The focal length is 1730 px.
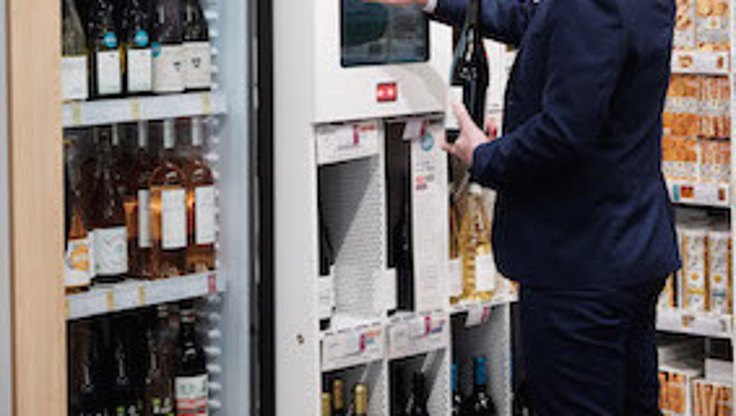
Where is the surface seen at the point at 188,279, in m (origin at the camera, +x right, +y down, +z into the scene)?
(-0.45, 0.18, 4.48)

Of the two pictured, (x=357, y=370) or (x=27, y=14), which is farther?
(x=357, y=370)

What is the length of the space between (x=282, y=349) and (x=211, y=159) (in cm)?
54

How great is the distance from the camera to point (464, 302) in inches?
197

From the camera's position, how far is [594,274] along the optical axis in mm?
4105

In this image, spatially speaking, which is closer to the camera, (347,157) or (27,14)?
(27,14)

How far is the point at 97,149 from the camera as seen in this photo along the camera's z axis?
14.9 ft

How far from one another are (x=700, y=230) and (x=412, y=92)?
1200 millimetres

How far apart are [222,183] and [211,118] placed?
0.18 m

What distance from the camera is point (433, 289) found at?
16.0 feet

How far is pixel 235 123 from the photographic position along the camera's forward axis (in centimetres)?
460

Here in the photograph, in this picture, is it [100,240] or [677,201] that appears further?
[677,201]

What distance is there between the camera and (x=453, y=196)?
509cm

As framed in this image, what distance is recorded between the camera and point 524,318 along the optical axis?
4307 millimetres

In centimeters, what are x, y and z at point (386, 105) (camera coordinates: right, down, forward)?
(5, -28, 465)

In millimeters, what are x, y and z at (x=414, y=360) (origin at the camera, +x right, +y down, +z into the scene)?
(135, 437, 4990)

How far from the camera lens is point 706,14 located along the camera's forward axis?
525 centimetres

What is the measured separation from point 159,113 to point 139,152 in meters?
0.28

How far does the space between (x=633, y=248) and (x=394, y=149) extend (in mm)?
1022

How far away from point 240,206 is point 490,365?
102 cm

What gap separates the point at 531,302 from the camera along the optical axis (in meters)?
4.24
